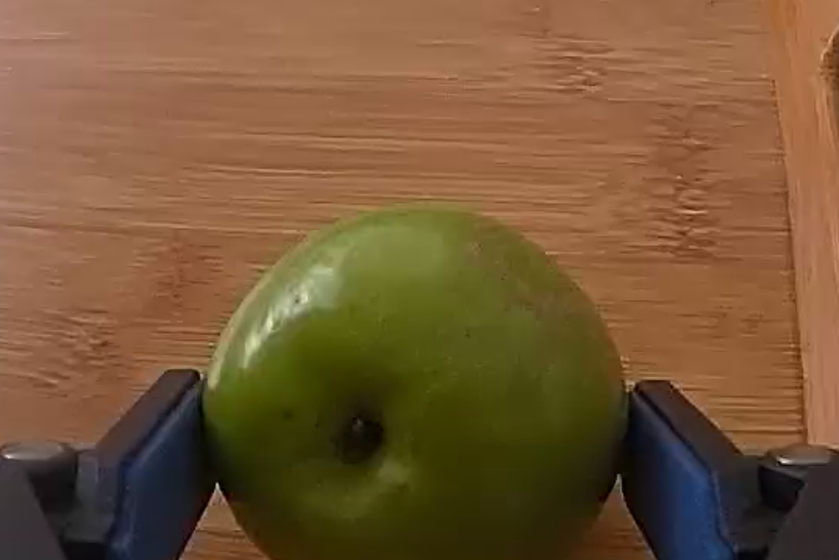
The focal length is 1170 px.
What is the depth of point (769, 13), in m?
0.26
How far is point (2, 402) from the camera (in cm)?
20.1
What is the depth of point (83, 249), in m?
0.23
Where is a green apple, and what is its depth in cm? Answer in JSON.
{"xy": [419, 409], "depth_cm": 11.7}
